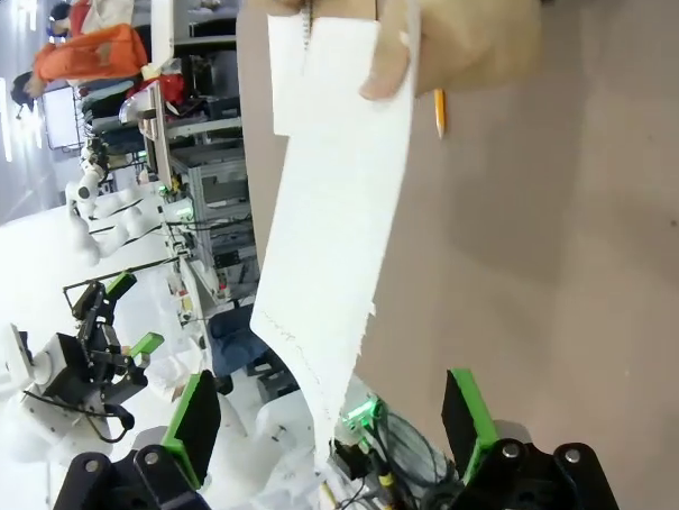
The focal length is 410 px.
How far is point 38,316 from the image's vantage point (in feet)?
9.429

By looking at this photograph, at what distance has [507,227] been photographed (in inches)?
11.93

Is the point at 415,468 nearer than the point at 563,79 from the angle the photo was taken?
No

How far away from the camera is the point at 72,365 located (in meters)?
0.374

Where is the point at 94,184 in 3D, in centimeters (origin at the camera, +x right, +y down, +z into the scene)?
(-112.8, -33.0, 163.1)

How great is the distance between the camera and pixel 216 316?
259.5 centimetres

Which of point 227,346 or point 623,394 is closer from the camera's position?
point 623,394

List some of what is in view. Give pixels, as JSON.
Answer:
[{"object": "paper", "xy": [336, 221]}]

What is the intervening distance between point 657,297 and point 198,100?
3.463 metres

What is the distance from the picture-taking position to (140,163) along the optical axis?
4076mm

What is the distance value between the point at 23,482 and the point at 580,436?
3570 millimetres

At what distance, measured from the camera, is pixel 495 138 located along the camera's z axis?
29.2 cm

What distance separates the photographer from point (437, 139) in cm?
34.6

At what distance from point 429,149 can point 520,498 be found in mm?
321

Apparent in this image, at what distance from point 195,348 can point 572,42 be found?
2.834 meters

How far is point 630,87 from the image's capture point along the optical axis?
0.613 feet

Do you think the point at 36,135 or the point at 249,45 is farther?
the point at 36,135

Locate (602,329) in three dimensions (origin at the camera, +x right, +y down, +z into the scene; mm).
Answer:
(187, 52, 244)
